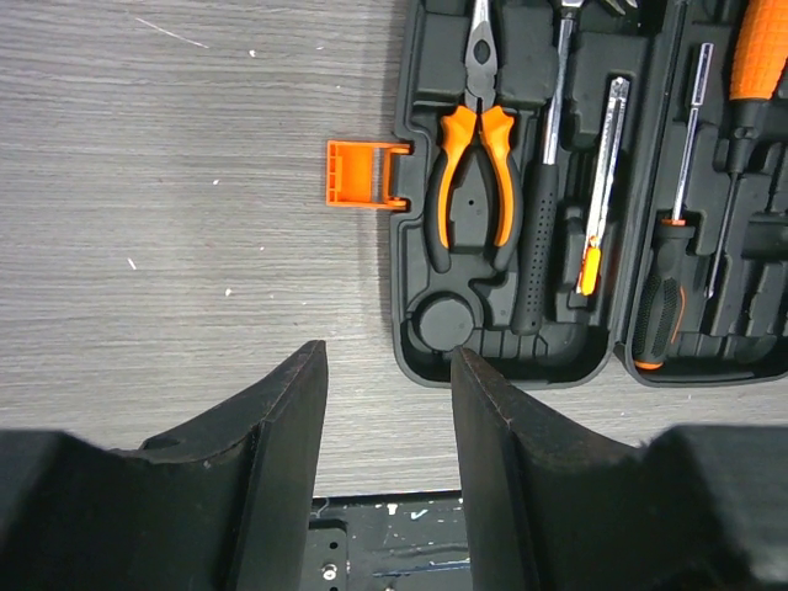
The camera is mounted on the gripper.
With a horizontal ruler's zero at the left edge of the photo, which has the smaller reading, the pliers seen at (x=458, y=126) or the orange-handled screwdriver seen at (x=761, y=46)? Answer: the pliers
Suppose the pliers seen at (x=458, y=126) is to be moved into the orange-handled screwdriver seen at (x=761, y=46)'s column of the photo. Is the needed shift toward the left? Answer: no
